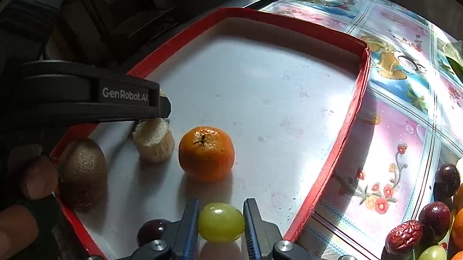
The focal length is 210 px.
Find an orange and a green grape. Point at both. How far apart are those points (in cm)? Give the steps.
Orange: at (205, 151), depth: about 12.5 cm
Green grape: at (221, 223), depth: about 10.5 cm
Gap in the image plane: about 3.8 cm
Depth gap = 12.5 - 10.5 = 2.0 cm
Distance = sqrt(gap in the image plane^2 + depth gap^2) = sqrt(3.8^2 + 2.0^2) = 4.3 cm
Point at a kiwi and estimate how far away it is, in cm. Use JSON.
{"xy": [82, 168], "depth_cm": 13.2}
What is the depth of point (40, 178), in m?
0.08
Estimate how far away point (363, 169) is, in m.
0.13
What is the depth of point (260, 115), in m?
0.17
